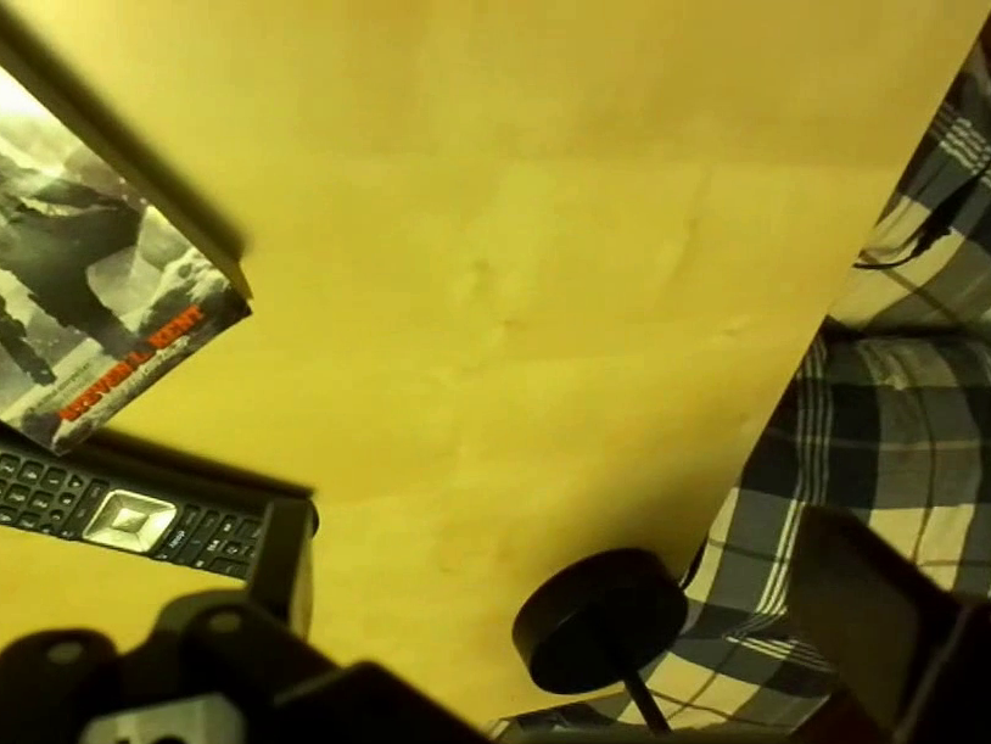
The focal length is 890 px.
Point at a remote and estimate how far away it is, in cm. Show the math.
Location: (108, 497)
Opposite edges: (80, 540), (108, 445)
Span in pixels = √((108 − 80)² + (540 − 445)²) = 99 px
Physical span ≈ 4.6 cm
Distance from the camera = focal length × physical span ÷ span in pixels = 890 × 4.6 ÷ 99 = 41.4 cm
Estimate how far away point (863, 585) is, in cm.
13.6
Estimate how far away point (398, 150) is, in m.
0.357
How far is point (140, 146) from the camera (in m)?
0.325
